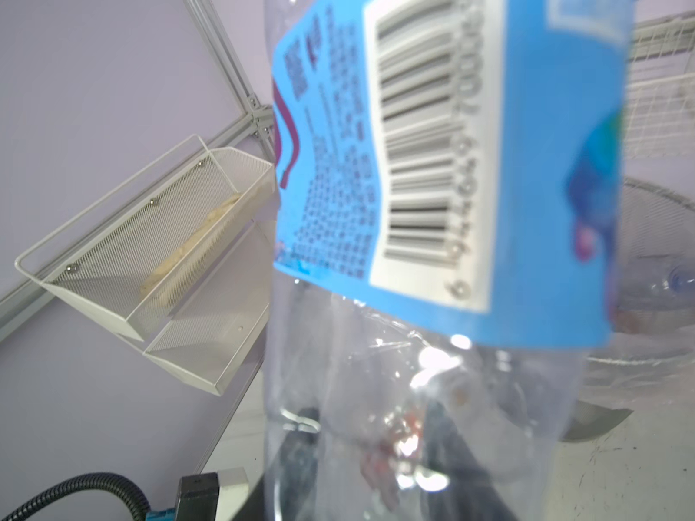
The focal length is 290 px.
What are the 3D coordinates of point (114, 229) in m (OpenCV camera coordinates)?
(-0.350, -0.045, 0.471)

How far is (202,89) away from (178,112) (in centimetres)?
7.4

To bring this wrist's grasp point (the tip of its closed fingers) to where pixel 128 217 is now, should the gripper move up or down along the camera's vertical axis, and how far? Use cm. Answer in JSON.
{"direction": "up", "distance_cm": 11.2}

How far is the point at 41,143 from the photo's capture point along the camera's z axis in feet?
1.36

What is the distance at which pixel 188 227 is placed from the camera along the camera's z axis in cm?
55.3

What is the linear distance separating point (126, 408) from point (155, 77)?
0.53 meters

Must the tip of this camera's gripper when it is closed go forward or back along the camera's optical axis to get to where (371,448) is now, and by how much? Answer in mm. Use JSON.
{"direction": "back", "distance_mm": 17}

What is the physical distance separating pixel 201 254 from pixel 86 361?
22.7cm

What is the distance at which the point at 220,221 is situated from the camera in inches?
18.67

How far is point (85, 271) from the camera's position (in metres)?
0.45

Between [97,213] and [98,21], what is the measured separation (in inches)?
10.51

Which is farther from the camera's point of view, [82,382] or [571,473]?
[82,382]

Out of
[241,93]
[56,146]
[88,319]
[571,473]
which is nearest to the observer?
[571,473]

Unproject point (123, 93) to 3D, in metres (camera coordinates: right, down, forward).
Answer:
(-0.354, -0.250, 0.488)

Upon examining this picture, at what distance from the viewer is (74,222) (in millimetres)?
445

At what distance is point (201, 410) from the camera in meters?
0.64

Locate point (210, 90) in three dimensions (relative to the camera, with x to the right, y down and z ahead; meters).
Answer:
(-0.277, -0.328, 0.613)

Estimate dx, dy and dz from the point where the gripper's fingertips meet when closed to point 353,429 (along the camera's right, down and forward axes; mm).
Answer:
(-4, -2, -9)

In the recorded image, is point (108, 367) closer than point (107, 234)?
No

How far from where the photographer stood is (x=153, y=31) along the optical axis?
20.29 inches

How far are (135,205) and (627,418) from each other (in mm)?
819

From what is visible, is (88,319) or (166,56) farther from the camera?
(166,56)

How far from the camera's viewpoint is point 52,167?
1.399 ft

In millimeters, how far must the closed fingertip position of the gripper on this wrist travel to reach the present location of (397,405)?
28

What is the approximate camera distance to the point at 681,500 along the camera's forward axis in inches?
13.25

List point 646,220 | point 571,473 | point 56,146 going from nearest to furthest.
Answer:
point 646,220 < point 571,473 < point 56,146

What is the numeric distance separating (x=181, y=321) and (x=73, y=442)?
198mm
